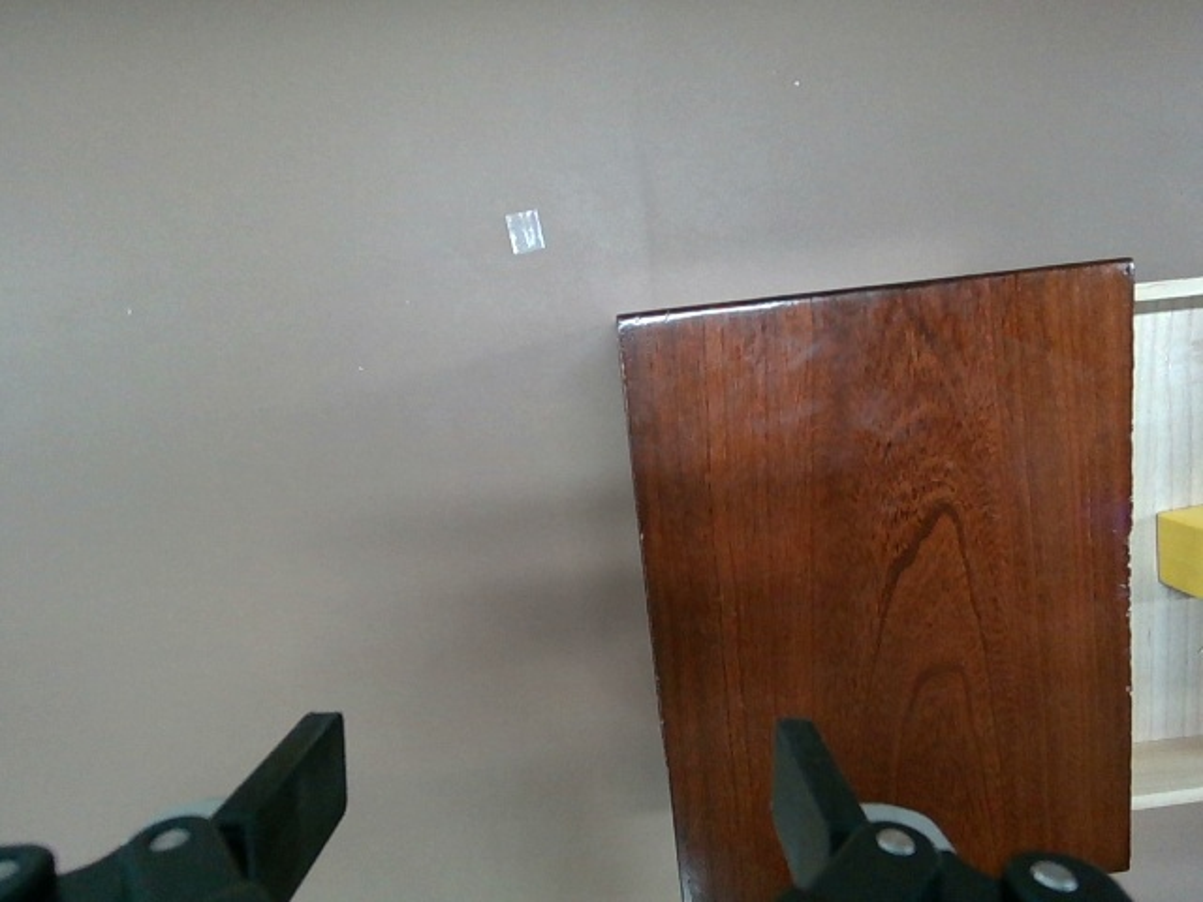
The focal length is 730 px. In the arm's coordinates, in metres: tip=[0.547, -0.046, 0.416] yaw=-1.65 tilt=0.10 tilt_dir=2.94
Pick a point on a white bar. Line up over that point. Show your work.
White bar: pixel (1171, 290)
Going straight down, the gripper lands at: (600, 436)
Error right in the image ≈ 0.316 m
Error up in the image ≈ 0.101 m
Image right, in the arm's axes = (cos(yaw), sin(yaw)) = (cos(-1.65), sin(-1.65)) = (-0.079, -0.997)
Image up, in the arm's axes = (-sin(yaw), cos(yaw)) = (0.997, -0.079)
Move = error right × image right + error up × image up = 0.316 × (-0.079, -0.997) + 0.101 × (0.997, -0.079) = (0.076, -0.323) m
Goal = tip + move = (0.547, -0.046) + (0.076, -0.323) = (0.623, -0.369) m
Distance to move = √(0.076² + (-0.323)²) = 0.332 m
Already lined up (within 0.02 m)? 0.332 ≥ 0.02, so no
